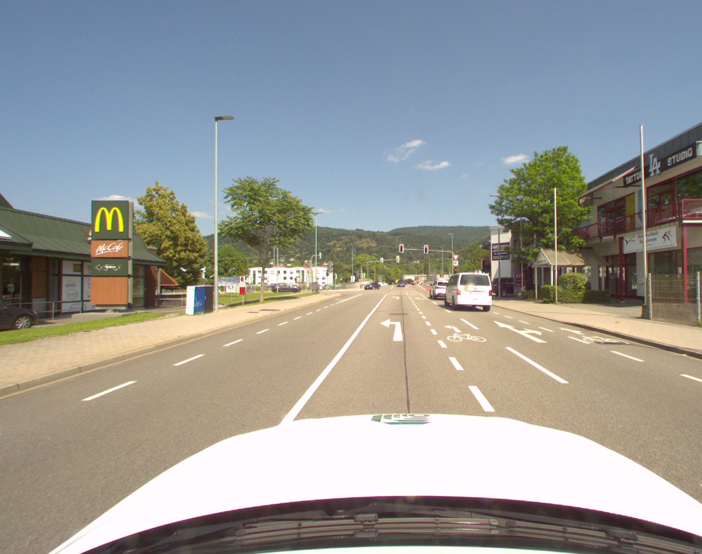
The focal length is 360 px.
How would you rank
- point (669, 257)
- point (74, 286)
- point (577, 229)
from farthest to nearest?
1. point (669, 257)
2. point (577, 229)
3. point (74, 286)

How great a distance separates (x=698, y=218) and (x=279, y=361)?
19.6 metres

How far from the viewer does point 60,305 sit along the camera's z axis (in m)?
21.3

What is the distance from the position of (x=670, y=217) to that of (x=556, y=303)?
7154 millimetres

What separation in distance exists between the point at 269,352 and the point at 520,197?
2197cm

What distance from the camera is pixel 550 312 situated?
51.1 feet

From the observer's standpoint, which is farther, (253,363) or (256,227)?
(256,227)

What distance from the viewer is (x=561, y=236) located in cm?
2263

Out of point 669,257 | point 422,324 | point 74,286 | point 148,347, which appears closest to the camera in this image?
point 148,347

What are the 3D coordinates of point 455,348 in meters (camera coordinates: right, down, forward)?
(2.31, 1.55, 7.57)

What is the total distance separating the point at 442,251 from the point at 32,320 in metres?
37.8

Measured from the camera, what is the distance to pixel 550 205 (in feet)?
74.2

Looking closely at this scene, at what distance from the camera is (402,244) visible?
147ft

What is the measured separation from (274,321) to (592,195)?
83.0 ft

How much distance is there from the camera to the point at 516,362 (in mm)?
6318

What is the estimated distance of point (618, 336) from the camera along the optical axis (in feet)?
30.3

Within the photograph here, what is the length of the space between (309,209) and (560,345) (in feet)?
67.6

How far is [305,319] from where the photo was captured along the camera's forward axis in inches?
576

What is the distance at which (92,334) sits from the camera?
10.5m

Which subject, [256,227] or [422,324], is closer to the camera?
[422,324]

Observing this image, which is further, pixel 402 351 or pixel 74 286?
pixel 74 286

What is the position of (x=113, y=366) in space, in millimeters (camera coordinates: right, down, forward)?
(-4466, 1701, 7496)

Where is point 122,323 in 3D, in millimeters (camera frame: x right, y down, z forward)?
(-7138, 1474, 12436)
